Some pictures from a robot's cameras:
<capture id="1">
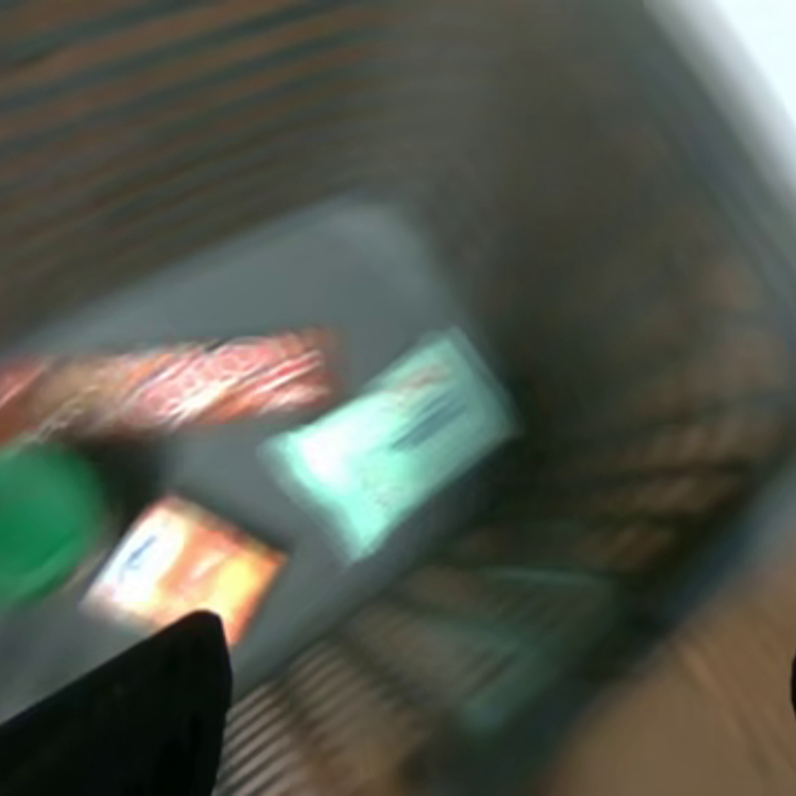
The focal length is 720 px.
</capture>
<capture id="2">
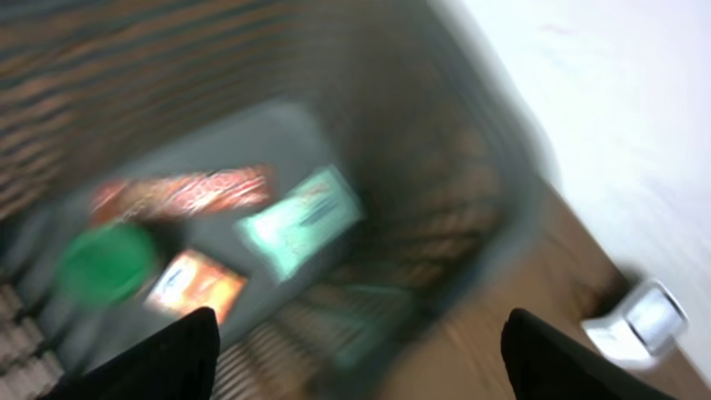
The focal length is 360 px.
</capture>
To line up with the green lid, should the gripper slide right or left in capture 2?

left

